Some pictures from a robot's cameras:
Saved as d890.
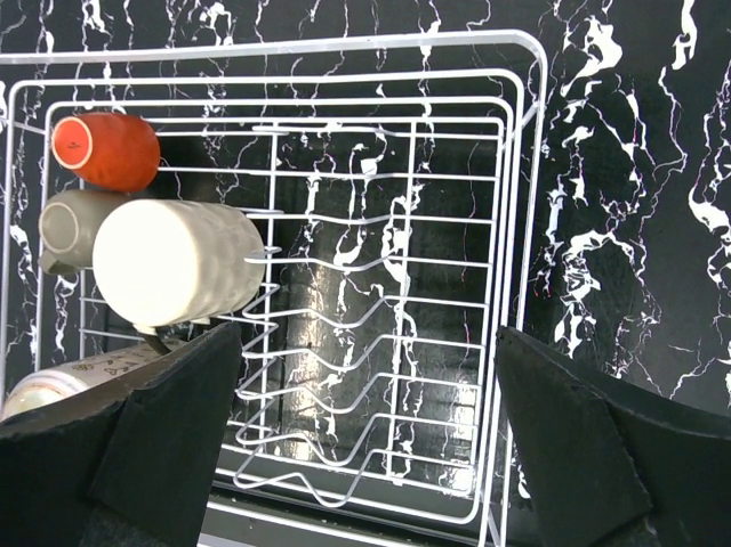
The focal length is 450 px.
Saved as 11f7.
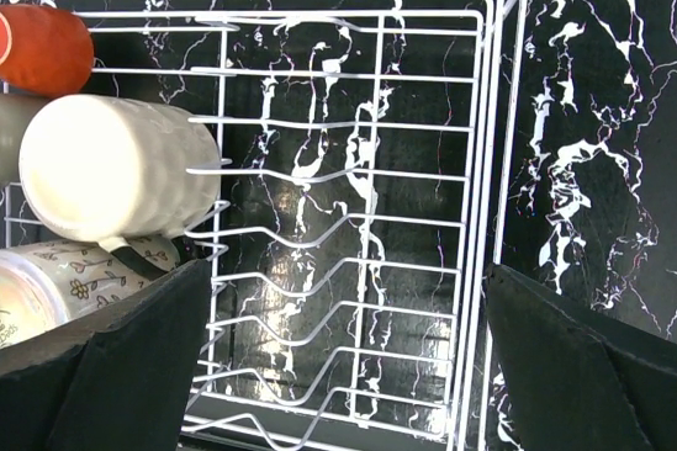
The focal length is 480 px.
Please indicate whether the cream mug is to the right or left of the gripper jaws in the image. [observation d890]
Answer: left
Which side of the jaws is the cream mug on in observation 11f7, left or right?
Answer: left
